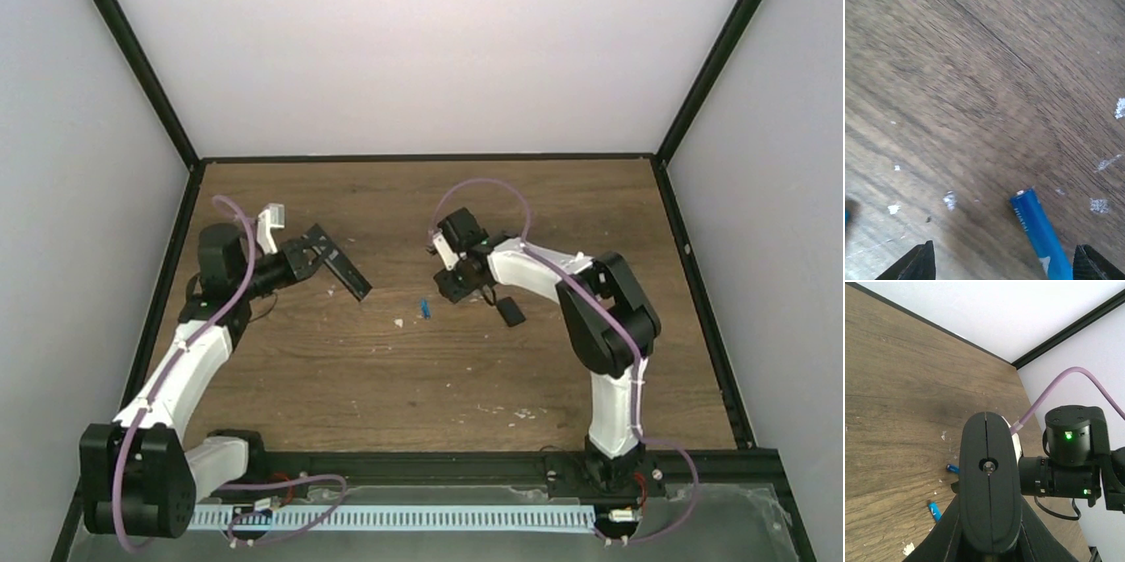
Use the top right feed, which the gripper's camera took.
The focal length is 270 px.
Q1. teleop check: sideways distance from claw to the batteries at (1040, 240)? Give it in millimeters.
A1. 12 mm right

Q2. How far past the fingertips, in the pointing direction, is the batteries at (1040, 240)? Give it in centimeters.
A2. 1.1 cm

